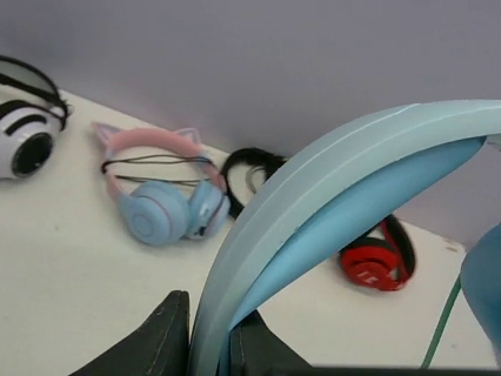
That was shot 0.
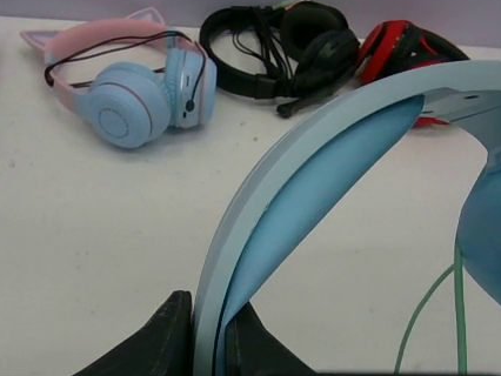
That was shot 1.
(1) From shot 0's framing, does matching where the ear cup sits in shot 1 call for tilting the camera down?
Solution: yes
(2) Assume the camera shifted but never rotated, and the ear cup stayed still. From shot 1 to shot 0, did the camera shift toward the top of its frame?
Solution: yes
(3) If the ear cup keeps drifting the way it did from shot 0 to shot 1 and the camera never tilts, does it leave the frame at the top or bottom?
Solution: top
